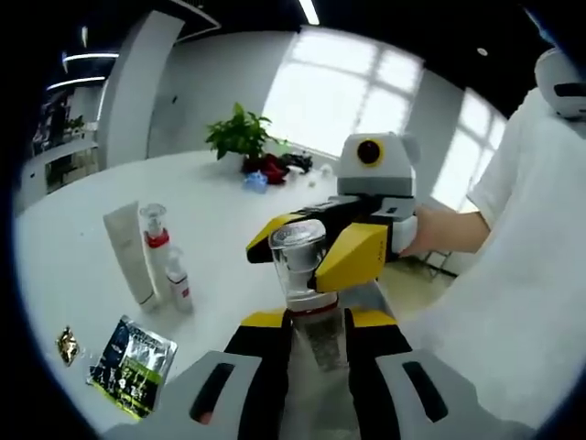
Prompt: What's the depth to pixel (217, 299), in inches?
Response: Pixel (217, 299) sits about 12.3 in away.

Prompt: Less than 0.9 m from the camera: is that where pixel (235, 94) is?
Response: no

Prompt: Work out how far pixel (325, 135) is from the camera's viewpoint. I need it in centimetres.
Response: 206.2 cm or so.

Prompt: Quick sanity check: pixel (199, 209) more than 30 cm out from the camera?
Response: yes

